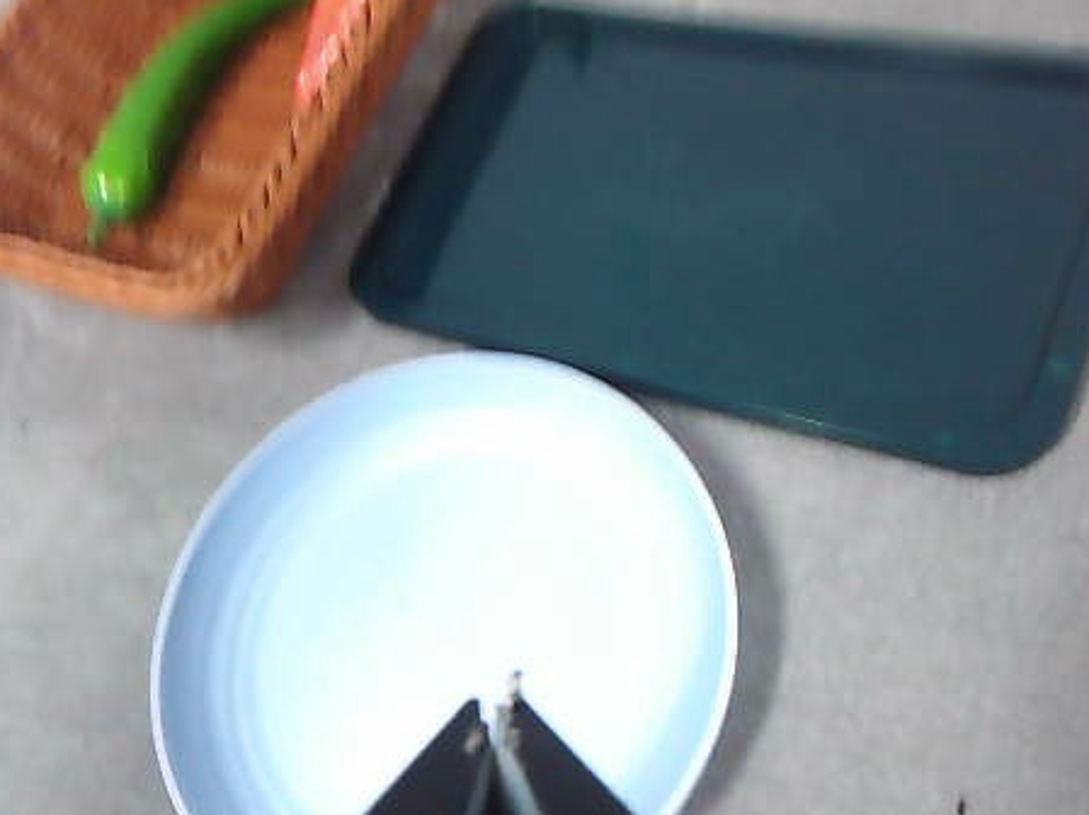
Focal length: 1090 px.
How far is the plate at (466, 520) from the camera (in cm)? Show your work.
True size ≈ 20.1 cm
Edge pixels: (154, 660), (730, 561)
Size in pixels = √((730 - 154)² + (660 - 561)²) = 584 px
Depth = focal length · true size / size in pixels = 1090 · 20.1 / 584 = 37.5 cm
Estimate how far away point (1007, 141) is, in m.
0.38
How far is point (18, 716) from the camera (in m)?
0.42
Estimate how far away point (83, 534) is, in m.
0.44
